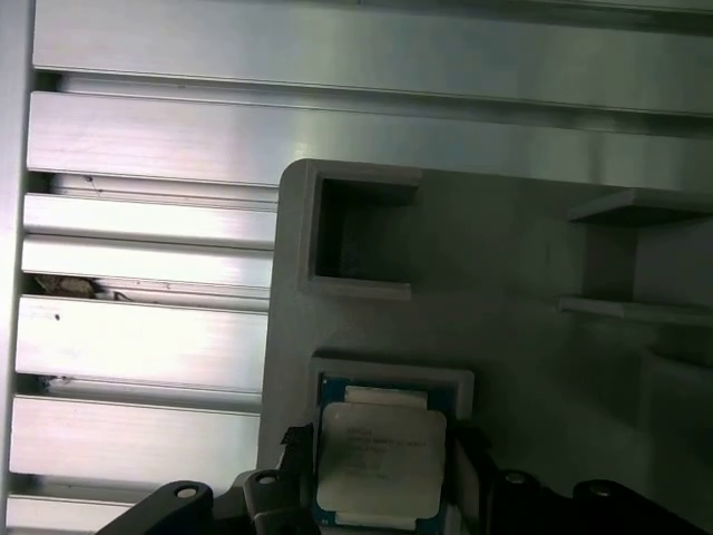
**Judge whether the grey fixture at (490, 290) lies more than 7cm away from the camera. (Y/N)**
Y

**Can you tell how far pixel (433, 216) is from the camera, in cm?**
roughly 16.4cm

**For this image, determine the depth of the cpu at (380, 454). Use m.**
roughly 0.144m

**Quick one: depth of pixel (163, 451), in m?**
roughly 0.172m

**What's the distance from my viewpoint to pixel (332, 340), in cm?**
roughly 16.4cm

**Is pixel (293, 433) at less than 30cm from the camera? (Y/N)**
Y

